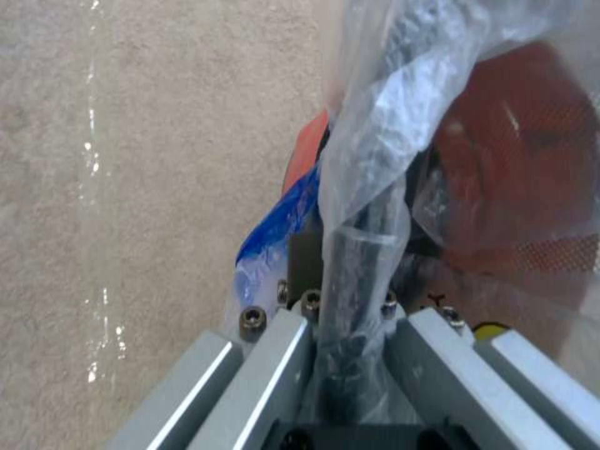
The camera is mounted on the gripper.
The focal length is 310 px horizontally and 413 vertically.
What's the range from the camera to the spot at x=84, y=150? 36.4 centimetres
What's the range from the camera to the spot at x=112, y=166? 36.9 centimetres
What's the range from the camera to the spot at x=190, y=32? 40.7 centimetres
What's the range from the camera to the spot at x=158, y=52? 39.5 centimetres
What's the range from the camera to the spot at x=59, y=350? 33.9 centimetres
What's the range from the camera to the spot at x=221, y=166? 39.9 centimetres
